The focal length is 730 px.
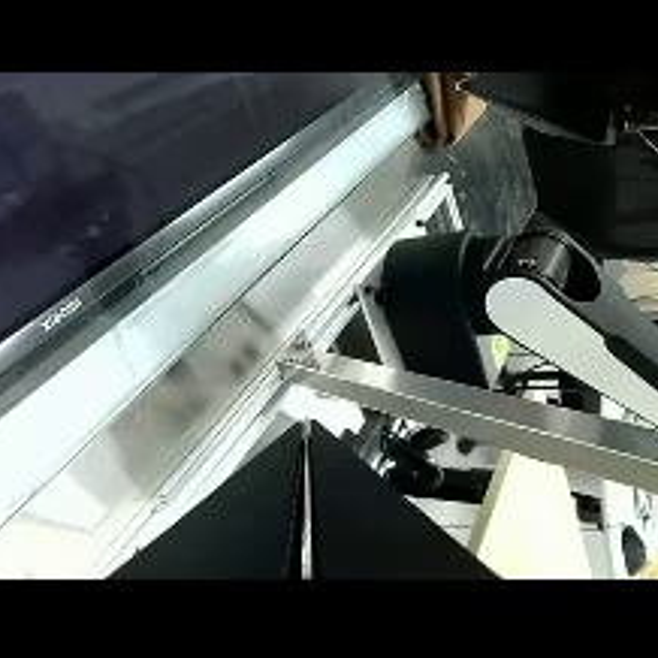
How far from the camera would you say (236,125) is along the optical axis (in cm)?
52.1

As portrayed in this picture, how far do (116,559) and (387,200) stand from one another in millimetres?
429

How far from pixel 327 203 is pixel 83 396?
0.288m

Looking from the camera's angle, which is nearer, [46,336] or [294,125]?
[46,336]

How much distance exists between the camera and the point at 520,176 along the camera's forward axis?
1037 mm

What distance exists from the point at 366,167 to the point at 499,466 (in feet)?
1.205

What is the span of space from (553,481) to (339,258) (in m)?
0.520

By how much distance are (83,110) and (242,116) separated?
0.148 meters

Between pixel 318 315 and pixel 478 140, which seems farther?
pixel 478 140

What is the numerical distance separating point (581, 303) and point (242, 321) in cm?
24.8

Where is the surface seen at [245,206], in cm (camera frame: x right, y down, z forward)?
(-5.9, -8.7, 51.3)

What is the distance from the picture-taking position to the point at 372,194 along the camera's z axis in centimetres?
66.4

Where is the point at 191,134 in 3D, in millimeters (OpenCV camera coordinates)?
(-91, -130, 481)

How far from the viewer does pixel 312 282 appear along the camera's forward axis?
1.885ft

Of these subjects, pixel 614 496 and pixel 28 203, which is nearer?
pixel 28 203

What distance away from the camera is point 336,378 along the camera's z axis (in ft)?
1.486

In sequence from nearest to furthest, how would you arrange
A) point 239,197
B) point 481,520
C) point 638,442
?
point 638,442
point 239,197
point 481,520

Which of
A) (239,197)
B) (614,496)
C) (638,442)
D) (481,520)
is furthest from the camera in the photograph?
(614,496)

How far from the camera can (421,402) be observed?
1.321 feet

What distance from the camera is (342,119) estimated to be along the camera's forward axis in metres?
0.635

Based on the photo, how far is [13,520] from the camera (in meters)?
0.337

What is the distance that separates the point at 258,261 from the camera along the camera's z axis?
0.507 m

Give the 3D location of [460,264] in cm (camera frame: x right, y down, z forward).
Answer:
(10.5, -5.2, 58.5)
